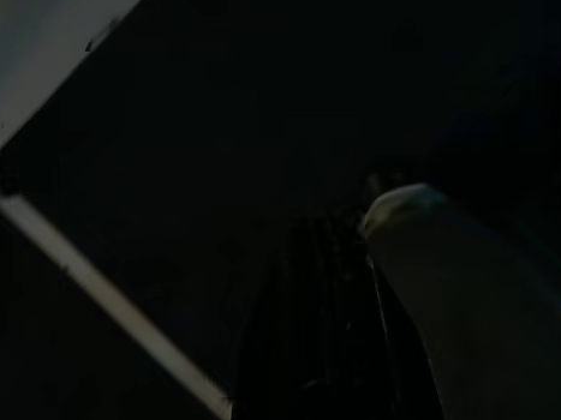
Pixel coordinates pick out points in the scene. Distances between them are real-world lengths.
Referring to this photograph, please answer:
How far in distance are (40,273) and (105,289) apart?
0.06 meters

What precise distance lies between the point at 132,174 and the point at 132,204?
0.088 ft

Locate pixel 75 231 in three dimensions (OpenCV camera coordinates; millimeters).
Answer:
(-181, 18, 428)

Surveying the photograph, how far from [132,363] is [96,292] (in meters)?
0.08

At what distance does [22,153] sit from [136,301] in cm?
16.3

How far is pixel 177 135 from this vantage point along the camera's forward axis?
402 millimetres

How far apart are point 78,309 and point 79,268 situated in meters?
0.04

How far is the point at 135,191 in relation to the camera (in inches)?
16.42

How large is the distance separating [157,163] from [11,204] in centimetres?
13.6

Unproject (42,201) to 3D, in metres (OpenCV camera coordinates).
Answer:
(-0.207, -0.008, 0.421)

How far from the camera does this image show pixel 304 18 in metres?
0.37

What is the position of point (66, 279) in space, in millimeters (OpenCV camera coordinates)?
(-193, 62, 442)

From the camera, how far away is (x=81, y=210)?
423mm

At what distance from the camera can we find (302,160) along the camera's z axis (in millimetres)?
407

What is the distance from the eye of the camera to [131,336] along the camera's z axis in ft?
1.50

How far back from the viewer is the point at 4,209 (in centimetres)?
42.3

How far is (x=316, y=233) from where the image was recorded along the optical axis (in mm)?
96

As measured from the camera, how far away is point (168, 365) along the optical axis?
0.47 m
